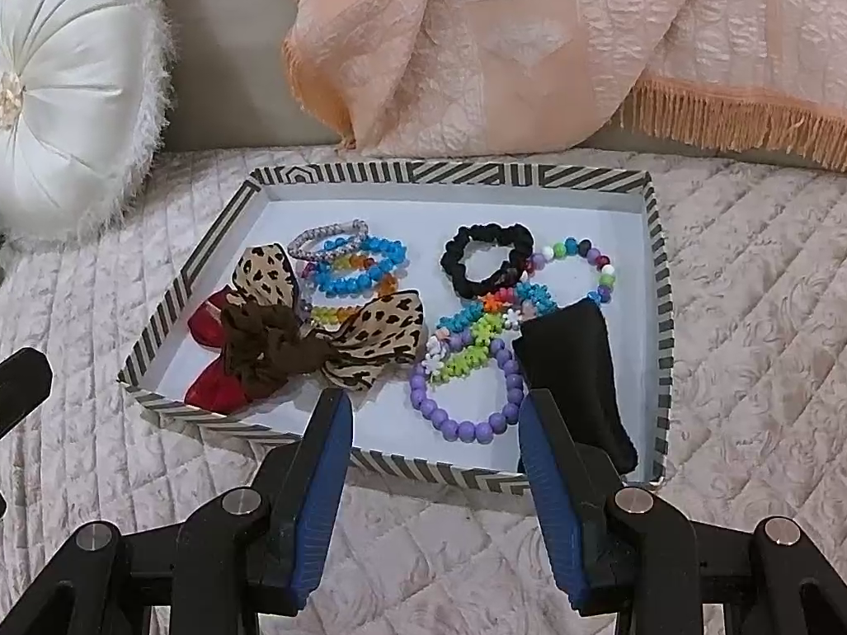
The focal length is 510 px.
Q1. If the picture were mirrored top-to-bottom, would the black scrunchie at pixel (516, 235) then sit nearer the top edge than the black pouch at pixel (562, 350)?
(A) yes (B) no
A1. (B) no

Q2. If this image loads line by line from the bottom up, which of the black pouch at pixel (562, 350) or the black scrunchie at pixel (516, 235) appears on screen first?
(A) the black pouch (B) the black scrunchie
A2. (A) the black pouch

